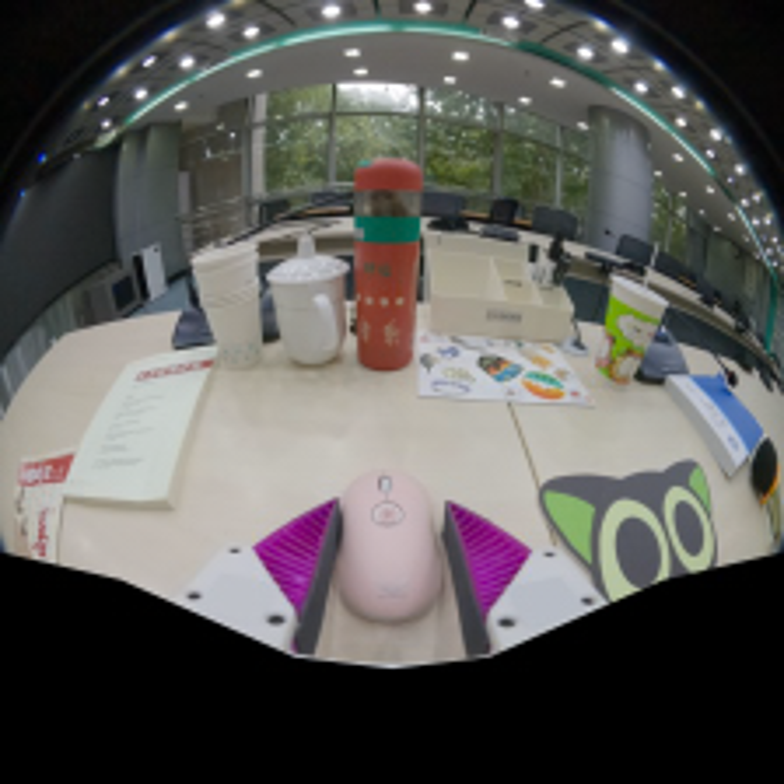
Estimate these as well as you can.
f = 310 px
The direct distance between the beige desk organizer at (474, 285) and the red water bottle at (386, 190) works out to 23.6 cm.
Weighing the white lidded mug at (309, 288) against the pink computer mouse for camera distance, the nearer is the pink computer mouse.
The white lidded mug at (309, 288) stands 12.1 cm high.
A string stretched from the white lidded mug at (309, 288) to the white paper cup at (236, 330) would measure 10.7 cm.
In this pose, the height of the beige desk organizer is 10.6 cm.
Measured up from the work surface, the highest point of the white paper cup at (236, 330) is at 7.5 cm.
